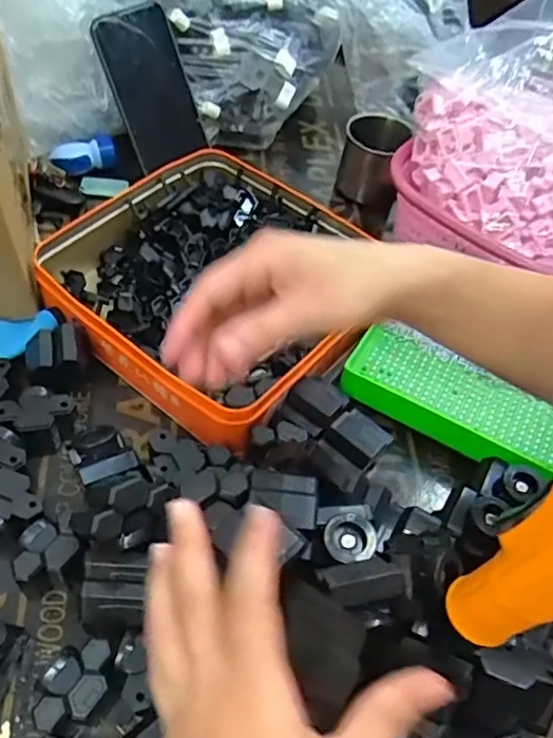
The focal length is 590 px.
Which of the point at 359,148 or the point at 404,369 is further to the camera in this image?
the point at 359,148

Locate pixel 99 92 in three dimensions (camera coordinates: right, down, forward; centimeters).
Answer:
(-18.2, -27.7, 62.5)

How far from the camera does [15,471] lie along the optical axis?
38.8 cm

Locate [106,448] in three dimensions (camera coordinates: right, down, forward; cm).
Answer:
(-12.2, 5.8, 40.8)

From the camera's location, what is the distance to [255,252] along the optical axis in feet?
0.971

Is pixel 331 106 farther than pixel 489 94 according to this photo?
Yes

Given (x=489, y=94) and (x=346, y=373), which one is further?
(x=489, y=94)

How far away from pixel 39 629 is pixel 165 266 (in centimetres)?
31.5

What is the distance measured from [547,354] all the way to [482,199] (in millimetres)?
270

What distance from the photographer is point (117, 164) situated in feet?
2.148

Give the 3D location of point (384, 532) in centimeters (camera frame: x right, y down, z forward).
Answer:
(7.5, 11.7, 41.2)

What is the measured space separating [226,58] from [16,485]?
50.3cm

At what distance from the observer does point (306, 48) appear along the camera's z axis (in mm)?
693

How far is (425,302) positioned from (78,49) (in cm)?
46.4

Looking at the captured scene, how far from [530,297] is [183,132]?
458 mm

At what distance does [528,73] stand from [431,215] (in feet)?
0.473

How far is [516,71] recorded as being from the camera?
570mm

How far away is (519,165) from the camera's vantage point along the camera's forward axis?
572 millimetres

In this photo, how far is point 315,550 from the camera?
0.340 m

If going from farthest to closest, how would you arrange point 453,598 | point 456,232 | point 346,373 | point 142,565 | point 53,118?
point 53,118 → point 456,232 → point 346,373 → point 142,565 → point 453,598

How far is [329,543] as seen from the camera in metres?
0.345

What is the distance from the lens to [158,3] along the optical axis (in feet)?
2.084

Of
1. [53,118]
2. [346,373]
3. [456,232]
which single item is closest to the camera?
[346,373]
